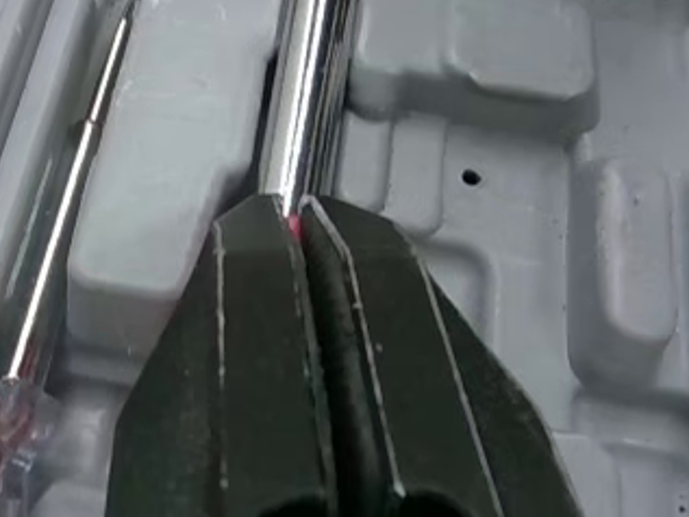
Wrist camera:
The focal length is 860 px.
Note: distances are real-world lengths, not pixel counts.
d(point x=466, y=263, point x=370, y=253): 33 millimeters.
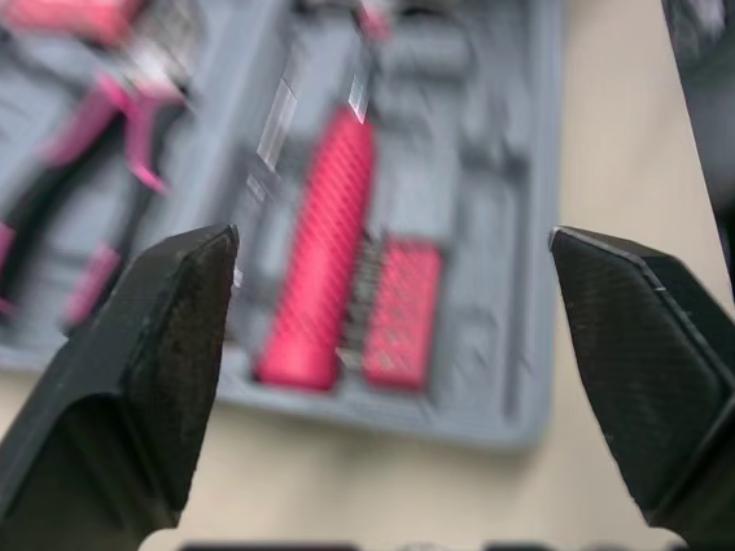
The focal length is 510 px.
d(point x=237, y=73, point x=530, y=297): 135 millimeters.
